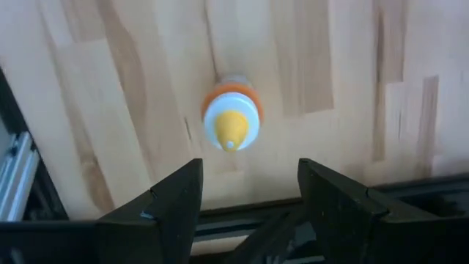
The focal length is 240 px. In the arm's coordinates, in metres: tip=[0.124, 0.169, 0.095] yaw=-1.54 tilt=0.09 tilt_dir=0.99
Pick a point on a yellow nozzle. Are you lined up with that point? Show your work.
Yellow nozzle: pixel (231, 125)
Spot straight below the gripper: (255, 116)
Gap right in the picture ≈ -0.015 m
Gap up in the picture ≈ 0.011 m (measured parallel to the ground, though from here the point appears below the landing spot)
Picture right, in the arm's axes = (cos(yaw), sin(yaw)) = (cos(-1.54), sin(-1.54)) = (0.031, -1.000)
Picture up, in the arm's axes = (-sin(yaw), cos(yaw)) = (1.000, 0.031)
Move = gap right × picture right + gap up × picture up = -0.015 × (0.031, -1.000) + 0.011 × (1.000, 0.031) = (0.011, 0.015) m
Goal = tip + move = (0.124, 0.169) + (0.011, 0.015) = (0.135, 0.184) m
Length of the move = √(0.011² + 0.015²) = 0.019 m
Lined up (within 0.02 m)? 0.019 < 0.02, so yes
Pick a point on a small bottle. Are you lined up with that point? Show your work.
Small bottle: pixel (231, 107)
Spot straight below the gripper: (255, 116)
Gap right in the picture ≈ -0.015 m
Gap up in the picture ≈ 0.020 m
Picture right, in the arm's axes = (cos(yaw), sin(yaw)) = (cos(-1.54), sin(-1.54)) = (0.031, -1.000)
Picture up, in the arm's axes = (-sin(yaw), cos(yaw)) = (1.000, 0.031)
Move = gap right × picture right + gap up × picture up = -0.015 × (0.031, -1.000) + 0.020 × (1.000, 0.031) = (0.020, 0.016) m
Goal = tip + move = (0.124, 0.169) + (0.020, 0.016) = (0.144, 0.185) m
Length of the move = √(0.020² + 0.016²) = 0.026 m
Lined up (within 0.02 m)? 0.026 ≥ 0.02, so no
